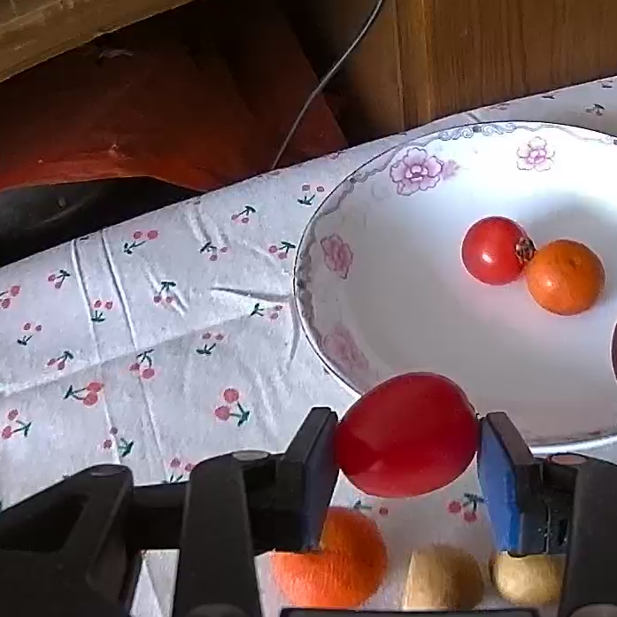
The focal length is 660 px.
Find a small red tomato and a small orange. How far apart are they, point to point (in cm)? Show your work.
Small red tomato: at (495, 251), depth ~ 26.8 cm
Small orange: at (566, 278), depth ~ 25.3 cm
Offset across the image ~ 2.8 cm
Depth offset = 26.8 - 25.3 = 1.5 cm
Straight-line distance = sqrt(offset across the image**2 + depth offset**2) = sqrt(2.8**2 + 1.5**2) = 3.2 cm
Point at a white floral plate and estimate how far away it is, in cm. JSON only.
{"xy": [404, 331], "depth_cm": 26.5}
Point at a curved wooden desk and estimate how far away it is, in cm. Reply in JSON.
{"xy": [68, 3], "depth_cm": 22.8}
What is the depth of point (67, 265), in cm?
30.3
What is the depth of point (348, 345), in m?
0.245
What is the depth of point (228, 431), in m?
0.245
